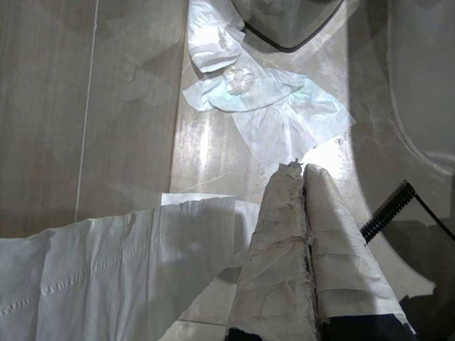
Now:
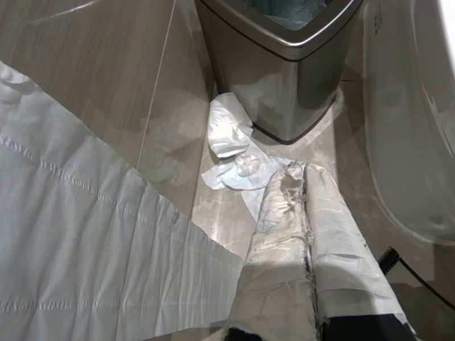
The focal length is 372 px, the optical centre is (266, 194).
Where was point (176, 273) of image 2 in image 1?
[139, 296]
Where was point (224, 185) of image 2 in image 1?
[211, 106]
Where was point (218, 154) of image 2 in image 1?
[202, 68]
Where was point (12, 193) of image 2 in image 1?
out of view
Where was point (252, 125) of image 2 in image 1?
[244, 26]
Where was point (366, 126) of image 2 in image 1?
[389, 27]
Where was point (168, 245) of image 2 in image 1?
[119, 274]
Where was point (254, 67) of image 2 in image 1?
out of view
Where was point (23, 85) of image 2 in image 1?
out of view
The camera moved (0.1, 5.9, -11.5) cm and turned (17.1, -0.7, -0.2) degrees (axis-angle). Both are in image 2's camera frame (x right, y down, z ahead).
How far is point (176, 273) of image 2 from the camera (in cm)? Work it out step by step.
Same point in image 1: (139, 296)
Lens distortion: small
Corrected for the turn = (139, 296) rotated by (-17.1, 0.7, 0.2) degrees = (126, 429)
Parallax in y = 429 - 273 = 156 px
Pixels from centre = 429 - 194 = 235 px
Depth = (focal length · move down - pixels from centre · move ahead) / parallax = (372 · 5.9 - 235 · (-11.5)) / 156 = (2194.8 - (-2702.5)) / 156 = 4897.3 / 156 = 31.4 cm
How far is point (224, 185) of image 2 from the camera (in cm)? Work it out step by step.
Same point in image 1: (211, 106)
Lens distortion: small
Corrected for the turn = (211, 106) rotated by (-17.1, 0.7, 0.2) degrees = (217, 219)
Parallax in y = 219 - 185 = 34 px
Pixels from centre = 219 - 194 = 25 px
Depth = (focal length · move down - pixels from centre · move ahead) / parallax = (372 · 5.9 - 25 · (-11.5)) / 34 = (2194.8 - (-287.5)) / 34 = 2482.3 / 34 = 73.0 cm
